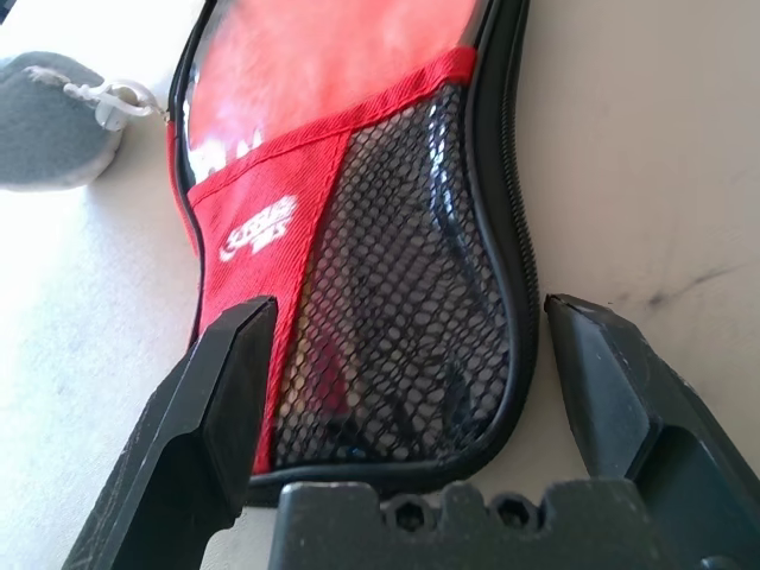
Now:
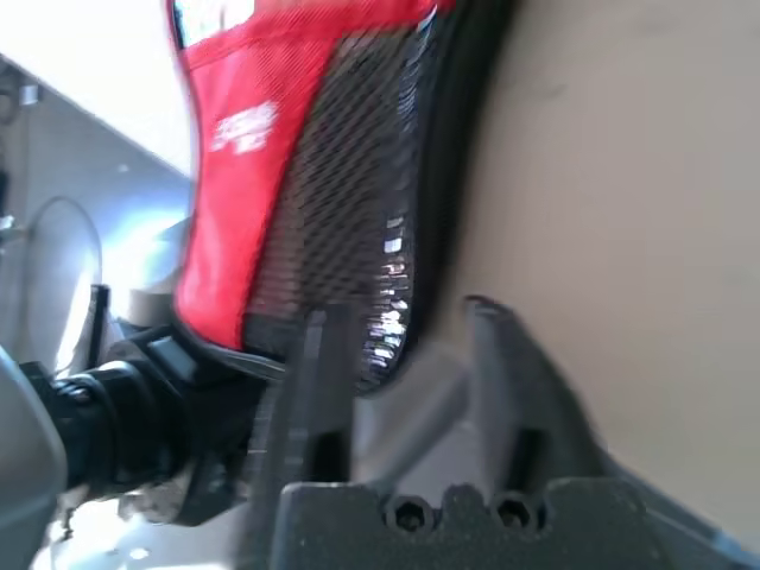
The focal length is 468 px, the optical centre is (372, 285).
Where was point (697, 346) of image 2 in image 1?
out of view
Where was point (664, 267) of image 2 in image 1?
out of view
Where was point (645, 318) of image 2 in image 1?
out of view
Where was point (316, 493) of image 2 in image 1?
on the gripper
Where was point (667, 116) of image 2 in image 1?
out of view
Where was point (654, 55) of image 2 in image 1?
out of view
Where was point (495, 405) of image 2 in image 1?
on the gripper
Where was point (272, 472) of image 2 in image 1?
on the gripper
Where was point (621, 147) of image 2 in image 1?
out of view
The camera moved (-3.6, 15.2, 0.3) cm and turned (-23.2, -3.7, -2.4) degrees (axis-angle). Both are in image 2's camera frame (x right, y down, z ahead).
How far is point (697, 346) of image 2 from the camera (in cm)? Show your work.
In image 1: out of view, so can't triangulate
Estimated depth ≈ 10.9 cm
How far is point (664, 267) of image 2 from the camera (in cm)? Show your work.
In image 1: out of view, so can't triangulate
Estimated depth ≈ 11.4 cm
